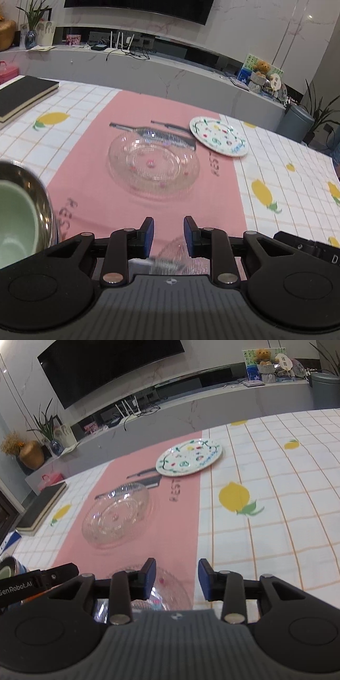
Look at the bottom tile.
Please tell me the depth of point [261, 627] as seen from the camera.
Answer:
4.8cm
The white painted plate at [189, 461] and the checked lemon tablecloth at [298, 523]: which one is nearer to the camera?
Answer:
the checked lemon tablecloth
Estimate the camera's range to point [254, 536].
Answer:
22.3cm
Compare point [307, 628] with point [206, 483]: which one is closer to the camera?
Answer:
point [307, 628]
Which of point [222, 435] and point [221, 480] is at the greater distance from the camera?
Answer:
point [222, 435]
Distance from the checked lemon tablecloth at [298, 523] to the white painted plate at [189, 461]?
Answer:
25.3cm
